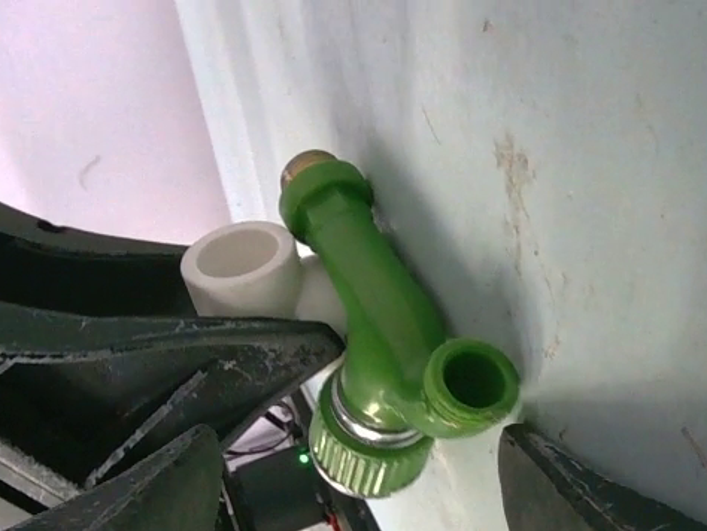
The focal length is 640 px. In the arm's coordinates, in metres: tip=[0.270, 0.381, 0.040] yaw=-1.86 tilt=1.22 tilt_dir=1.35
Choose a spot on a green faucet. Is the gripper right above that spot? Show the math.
Green faucet: pixel (419, 388)
Spot straight below the gripper: (408, 419)
Error right in the picture ≈ -0.001 m
Error up in the picture ≈ 0.008 m
Picture right, in the arm's axes = (cos(yaw), sin(yaw)) = (cos(-1.86), sin(-1.86)) = (-0.285, -0.958)
Picture up, in the arm's axes = (-sin(yaw), cos(yaw)) = (0.958, -0.285)
Move = error right · picture right + error up · picture up = -0.001 · (-0.285, -0.958) + 0.008 · (0.958, -0.285) = (0.008, -0.001) m
Target = tip + move = (0.270, 0.381) + (0.008, -0.001) = (0.278, 0.380) m
Length of the move = √(0.008² + (-0.001)²) = 0.008 m
Lined up (within 0.02 m)? 0.008 < 0.02, so yes
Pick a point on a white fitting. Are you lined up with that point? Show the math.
White fitting: pixel (248, 276)
Spot straight below the gripper: (408, 419)
Error right in the picture ≈ -0.055 m
Error up in the picture ≈ 0.002 m
Picture right, in the arm's axes = (cos(yaw), sin(yaw)) = (cos(-1.86), sin(-1.86)) = (-0.285, -0.958)
Picture up, in the arm's axes = (-sin(yaw), cos(yaw)) = (0.958, -0.285)
Move = error right · picture right + error up · picture up = -0.055 · (-0.285, -0.958) + 0.002 · (0.958, -0.285) = (0.018, 0.052) m
Target = tip + move = (0.270, 0.381) + (0.018, 0.052) = (0.288, 0.433) m
Length of the move = √(0.018² + 0.052²) = 0.055 m
Lined up (within 0.02 m)? 0.055 ≥ 0.02, so no
